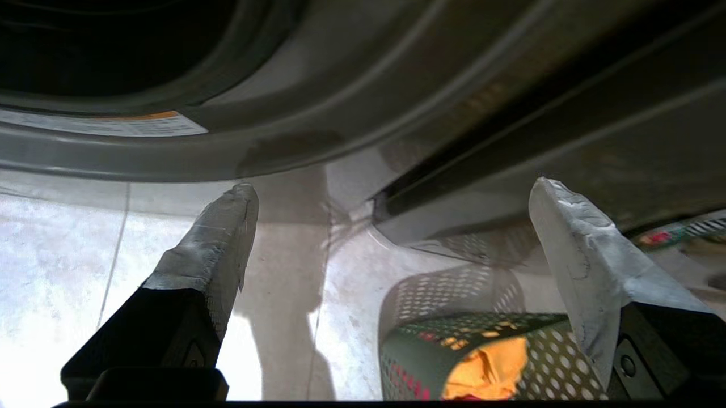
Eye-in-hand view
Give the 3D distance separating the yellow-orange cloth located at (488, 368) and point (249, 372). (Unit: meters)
0.385m
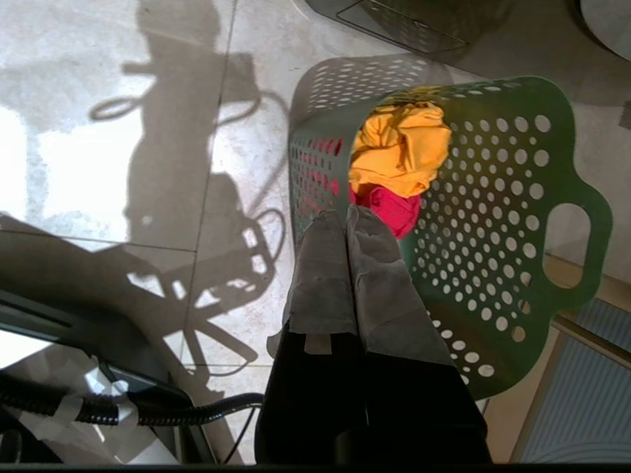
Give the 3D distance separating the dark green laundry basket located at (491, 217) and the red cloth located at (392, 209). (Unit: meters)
0.147m
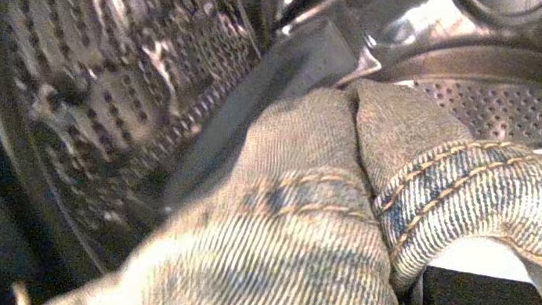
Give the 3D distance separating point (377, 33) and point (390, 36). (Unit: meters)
0.014m
